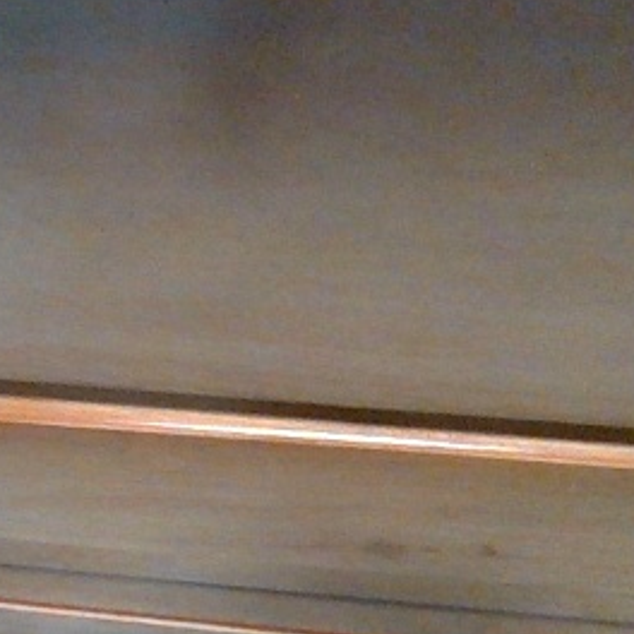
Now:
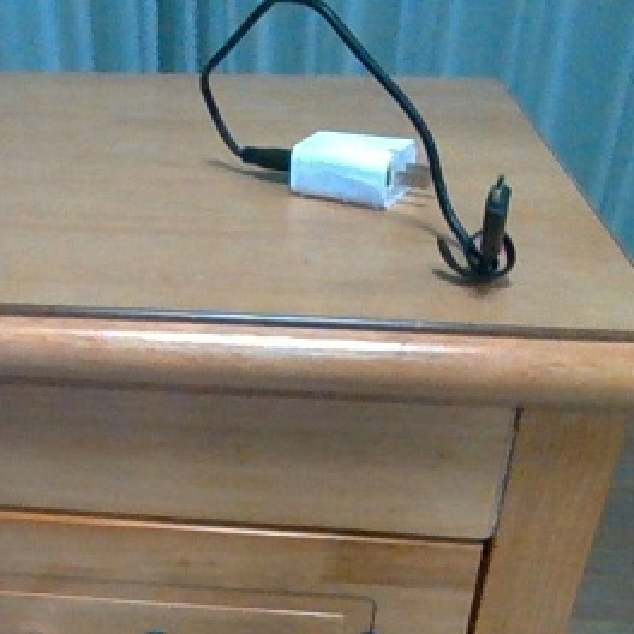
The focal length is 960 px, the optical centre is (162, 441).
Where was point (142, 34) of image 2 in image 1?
out of view
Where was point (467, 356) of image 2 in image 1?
out of view
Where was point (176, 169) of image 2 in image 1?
out of view
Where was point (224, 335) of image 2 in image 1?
out of view
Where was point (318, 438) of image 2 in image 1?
out of view
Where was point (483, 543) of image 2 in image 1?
out of view
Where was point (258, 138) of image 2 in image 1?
out of view
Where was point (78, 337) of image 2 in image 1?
out of view
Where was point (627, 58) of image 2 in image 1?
out of view
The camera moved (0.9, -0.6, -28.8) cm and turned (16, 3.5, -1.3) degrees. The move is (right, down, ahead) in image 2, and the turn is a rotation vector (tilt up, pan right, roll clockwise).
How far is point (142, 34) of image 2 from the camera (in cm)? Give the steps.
Same point in image 1: out of view, so can't triangulate
Depth: about 135.1 cm
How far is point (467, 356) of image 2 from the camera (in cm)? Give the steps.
Same point in image 1: out of view, so can't triangulate
Depth: about 31.6 cm
